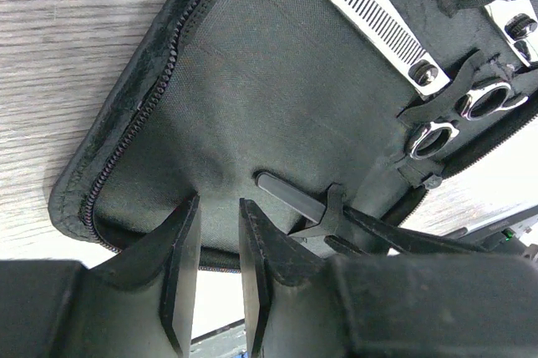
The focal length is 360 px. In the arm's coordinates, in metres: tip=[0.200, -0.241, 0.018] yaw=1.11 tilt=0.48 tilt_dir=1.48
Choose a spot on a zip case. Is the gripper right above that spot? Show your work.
Zip case: pixel (316, 76)
Where the gripper would land: (211, 195)
Offset right in the image ≈ 0.041 m
Offset up in the image ≈ 0.047 m
Image right, in the arm's axes = (cos(yaw), sin(yaw)) = (cos(1.11), sin(1.11)) = (0.445, 0.896)
Image up, in the arm's axes = (-sin(yaw), cos(yaw)) = (-0.896, 0.445)
Move = offset right × image right + offset up × image up = 0.041 × (0.445, 0.896) + 0.047 × (-0.896, 0.445) = (-0.024, 0.058) m
Target = tip + move = (0.200, -0.241) + (-0.024, 0.058) = (0.176, -0.183) m
Distance to move = √((-0.024)² + 0.058²) = 0.063 m
Lined up (within 0.02 m)? 0.063 ≥ 0.02, so no
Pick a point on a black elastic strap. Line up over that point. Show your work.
Black elastic strap: pixel (422, 113)
Where the gripper would land: (211, 195)
Offset right in the image ≈ 0.102 m
Offset up in the image ≈ 0.018 m
Image right, in the arm's axes = (cos(yaw), sin(yaw)) = (cos(1.11), sin(1.11)) = (0.445, 0.896)
Image up, in the arm's axes = (-sin(yaw), cos(yaw)) = (-0.896, 0.445)
Move = offset right × image right + offset up × image up = 0.102 × (0.445, 0.896) + 0.018 × (-0.896, 0.445) = (0.029, 0.099) m
Target = tip + move = (0.200, -0.241) + (0.029, 0.099) = (0.229, -0.142) m
Distance to move = √(0.029² + 0.099²) = 0.103 m
Lined up before moving (within 0.02 m)? 0.103 ≥ 0.02, so no
